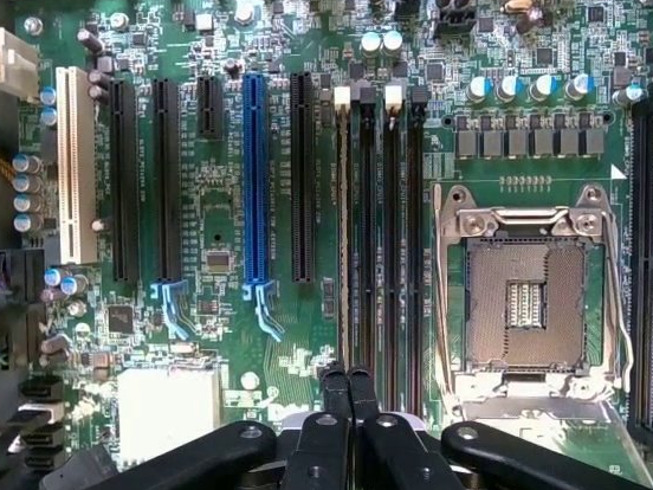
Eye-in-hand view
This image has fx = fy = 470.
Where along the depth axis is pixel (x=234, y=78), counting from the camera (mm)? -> 208 millimeters
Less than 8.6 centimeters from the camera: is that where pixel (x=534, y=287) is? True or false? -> false
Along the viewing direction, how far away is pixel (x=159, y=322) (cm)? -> 21.1 centimeters
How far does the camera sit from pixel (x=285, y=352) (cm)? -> 20.9 centimeters
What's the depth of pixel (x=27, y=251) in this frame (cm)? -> 20.1 centimeters
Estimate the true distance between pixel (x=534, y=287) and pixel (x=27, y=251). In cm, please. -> 22.3 centimeters
